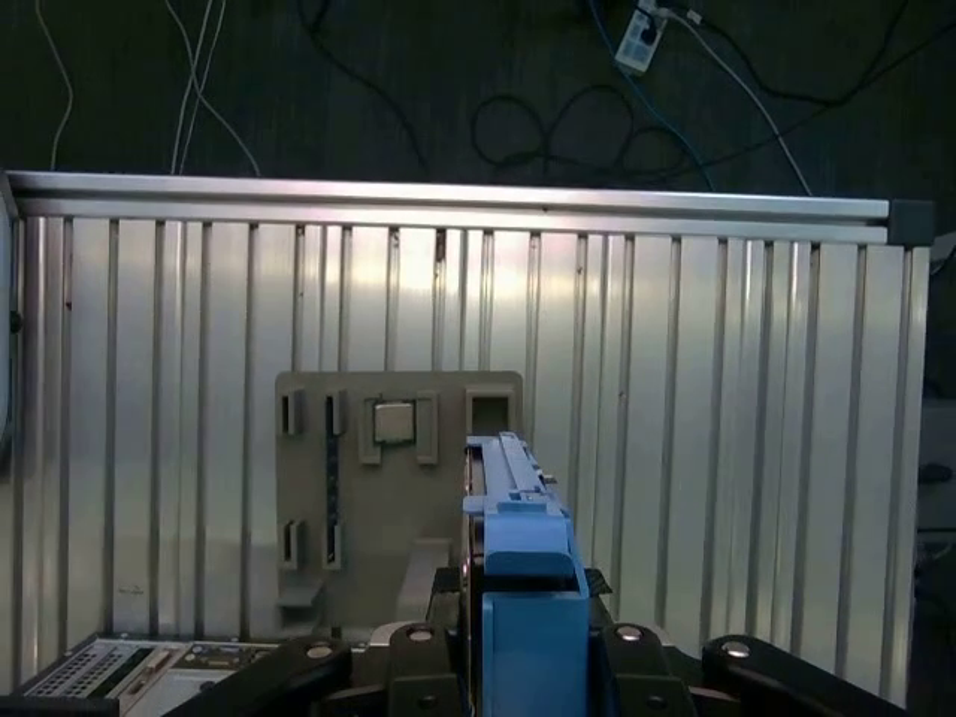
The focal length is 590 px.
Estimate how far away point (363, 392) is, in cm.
49.3
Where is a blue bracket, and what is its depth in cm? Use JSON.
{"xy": [535, 620], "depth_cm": 11.7}
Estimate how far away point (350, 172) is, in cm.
134.1
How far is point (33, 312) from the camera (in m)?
0.499
